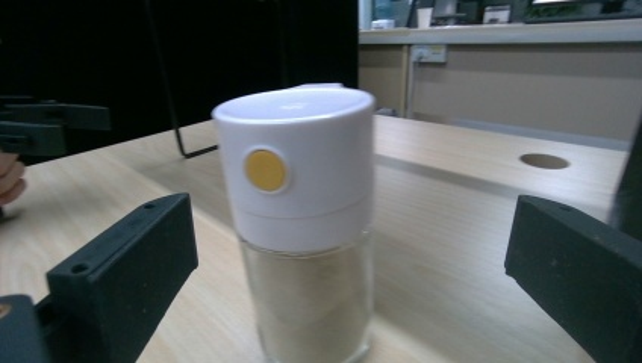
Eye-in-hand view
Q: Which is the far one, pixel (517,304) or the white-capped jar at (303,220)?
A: Pixel (517,304).
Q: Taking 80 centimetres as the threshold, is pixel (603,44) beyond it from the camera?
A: Yep.
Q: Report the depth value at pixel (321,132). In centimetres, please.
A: 12.4 centimetres.
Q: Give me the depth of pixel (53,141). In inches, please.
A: 10.6 inches.
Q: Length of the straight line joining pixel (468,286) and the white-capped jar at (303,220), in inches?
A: 6.2 inches.
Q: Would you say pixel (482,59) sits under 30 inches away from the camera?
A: Nope.
